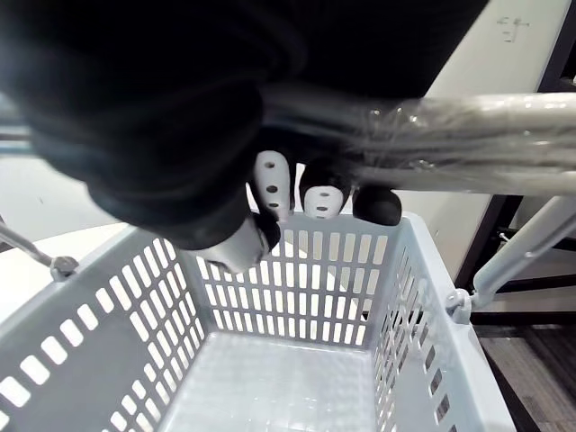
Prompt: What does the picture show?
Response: A black robotic hand with white fingertip pads hangs over an empty plastic basket, with something in clear plastic wrap at the right.

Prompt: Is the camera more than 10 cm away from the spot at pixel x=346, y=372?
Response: yes

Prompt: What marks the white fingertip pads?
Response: Small dark ovals

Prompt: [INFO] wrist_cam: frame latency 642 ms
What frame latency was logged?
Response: 642 ms

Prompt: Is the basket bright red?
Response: No, it's pale grey.

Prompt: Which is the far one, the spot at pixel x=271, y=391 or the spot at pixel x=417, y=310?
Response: the spot at pixel x=271, y=391

